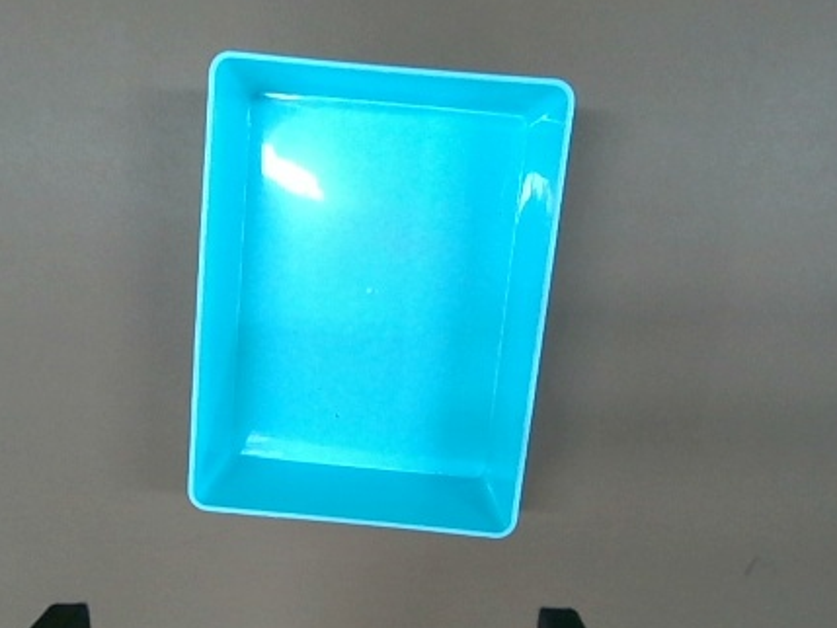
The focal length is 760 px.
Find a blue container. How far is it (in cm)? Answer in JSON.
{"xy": [383, 201], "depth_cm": 60.8}
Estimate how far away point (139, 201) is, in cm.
61.2
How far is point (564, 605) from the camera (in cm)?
67.5
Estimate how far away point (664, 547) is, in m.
0.663
